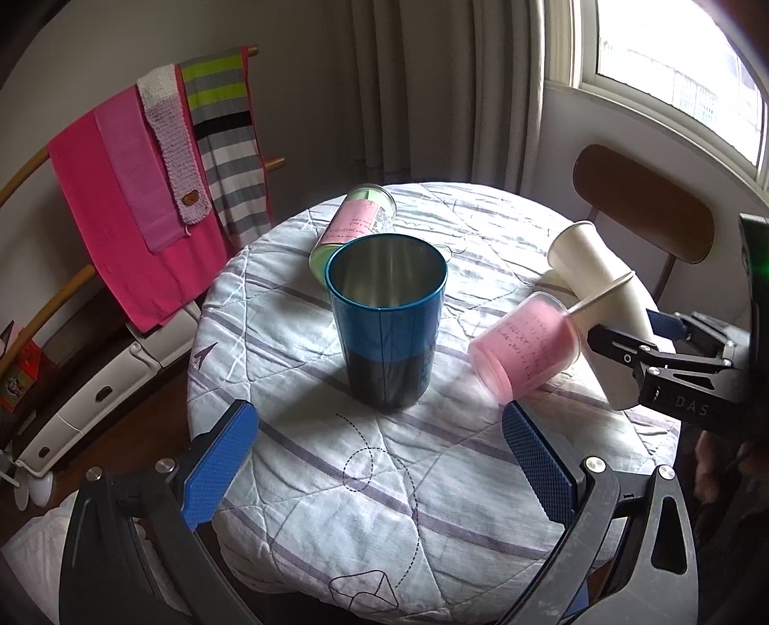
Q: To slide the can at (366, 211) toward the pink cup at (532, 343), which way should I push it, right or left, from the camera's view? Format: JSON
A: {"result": "right"}
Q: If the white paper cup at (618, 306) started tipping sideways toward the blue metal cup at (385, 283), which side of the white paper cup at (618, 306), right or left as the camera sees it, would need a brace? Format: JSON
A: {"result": "left"}
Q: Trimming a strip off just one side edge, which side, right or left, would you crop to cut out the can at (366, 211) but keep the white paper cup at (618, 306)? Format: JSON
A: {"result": "left"}
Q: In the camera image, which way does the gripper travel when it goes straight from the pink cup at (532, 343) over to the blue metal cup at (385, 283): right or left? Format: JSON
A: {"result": "left"}
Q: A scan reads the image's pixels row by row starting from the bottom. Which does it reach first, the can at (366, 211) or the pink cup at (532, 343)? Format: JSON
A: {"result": "the pink cup"}
